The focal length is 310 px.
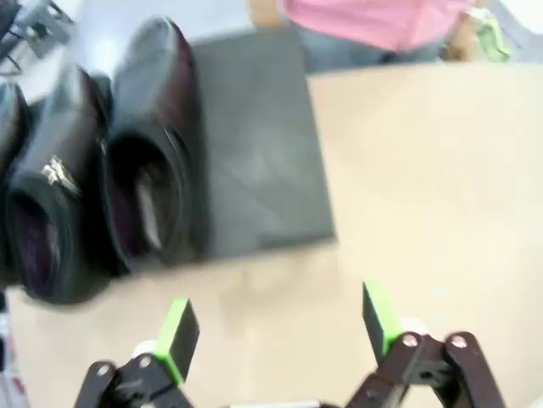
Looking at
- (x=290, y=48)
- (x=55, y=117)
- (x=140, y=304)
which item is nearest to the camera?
(x=55, y=117)

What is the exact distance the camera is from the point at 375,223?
35.7cm

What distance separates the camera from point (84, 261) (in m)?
0.231

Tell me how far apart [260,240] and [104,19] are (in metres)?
2.387

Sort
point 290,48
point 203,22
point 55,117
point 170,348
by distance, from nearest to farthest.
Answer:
point 170,348 < point 55,117 < point 290,48 < point 203,22

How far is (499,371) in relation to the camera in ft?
0.983

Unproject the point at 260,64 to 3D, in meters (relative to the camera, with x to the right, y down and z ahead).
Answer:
(-0.014, -0.148, 0.293)

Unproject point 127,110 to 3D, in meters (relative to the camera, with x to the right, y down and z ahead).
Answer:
(-0.115, -0.077, 0.216)

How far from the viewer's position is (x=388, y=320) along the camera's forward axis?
0.356 ft

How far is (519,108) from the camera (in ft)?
1.262

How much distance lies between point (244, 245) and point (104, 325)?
230 millimetres

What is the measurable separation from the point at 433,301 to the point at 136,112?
0.372 metres

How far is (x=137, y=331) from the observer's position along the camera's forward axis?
1.113ft

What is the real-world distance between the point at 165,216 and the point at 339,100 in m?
0.285

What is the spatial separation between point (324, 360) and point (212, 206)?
0.214m

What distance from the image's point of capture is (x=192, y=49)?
29.5cm

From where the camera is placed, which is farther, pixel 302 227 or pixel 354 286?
pixel 354 286

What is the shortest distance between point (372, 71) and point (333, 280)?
0.985ft

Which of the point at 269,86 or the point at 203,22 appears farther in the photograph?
the point at 203,22

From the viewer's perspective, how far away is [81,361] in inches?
12.99

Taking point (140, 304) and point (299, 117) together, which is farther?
point (140, 304)

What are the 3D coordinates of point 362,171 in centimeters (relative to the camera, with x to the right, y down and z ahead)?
(11.1, -4.7, 37.3)

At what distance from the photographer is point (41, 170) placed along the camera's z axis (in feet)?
0.688
